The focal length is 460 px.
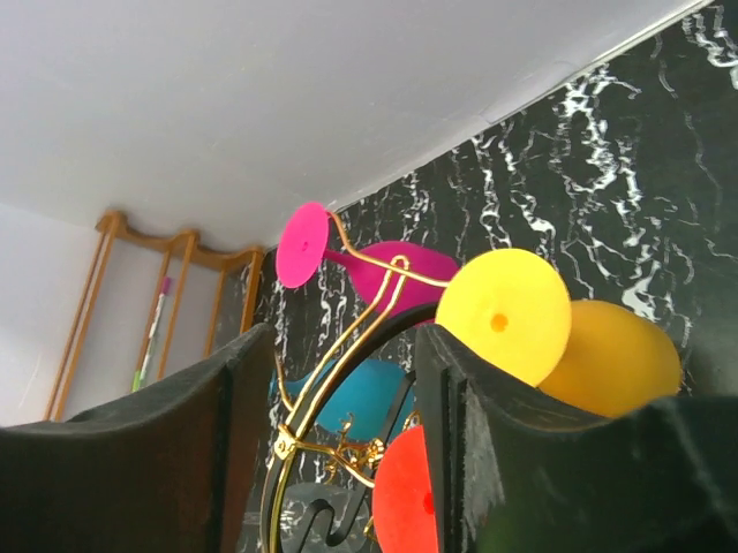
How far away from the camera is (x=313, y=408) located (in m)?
0.280

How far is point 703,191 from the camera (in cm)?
41.3

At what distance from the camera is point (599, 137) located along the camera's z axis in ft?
1.646

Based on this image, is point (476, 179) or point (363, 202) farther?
point (363, 202)

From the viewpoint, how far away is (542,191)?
0.536 metres

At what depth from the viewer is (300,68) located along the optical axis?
1.881ft

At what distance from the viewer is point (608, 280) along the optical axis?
1.488ft

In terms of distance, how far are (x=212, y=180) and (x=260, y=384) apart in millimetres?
732

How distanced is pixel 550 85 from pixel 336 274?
0.428 meters

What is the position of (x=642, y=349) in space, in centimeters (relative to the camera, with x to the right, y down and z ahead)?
(16.7, 4.2, 27.5)

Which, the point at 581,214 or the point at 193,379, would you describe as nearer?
the point at 193,379

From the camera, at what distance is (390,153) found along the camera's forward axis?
710 millimetres

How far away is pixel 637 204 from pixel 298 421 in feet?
1.288

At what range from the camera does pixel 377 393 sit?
17.02 inches

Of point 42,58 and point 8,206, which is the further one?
point 8,206

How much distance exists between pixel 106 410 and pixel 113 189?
2.862ft

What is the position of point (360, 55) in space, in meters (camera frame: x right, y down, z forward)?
(-0.012, -0.276, 0.553)
